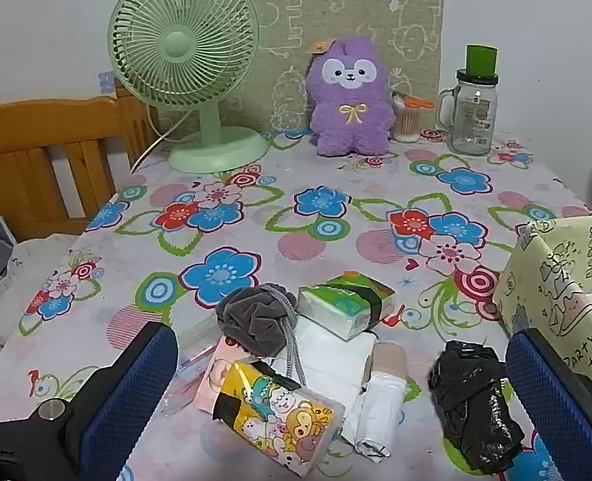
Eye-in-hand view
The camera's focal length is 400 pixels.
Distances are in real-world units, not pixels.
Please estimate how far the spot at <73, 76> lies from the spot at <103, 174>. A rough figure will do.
225 millimeters.
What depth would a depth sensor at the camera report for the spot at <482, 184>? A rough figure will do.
531 millimeters.
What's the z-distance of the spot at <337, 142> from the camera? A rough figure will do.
620 millimeters.
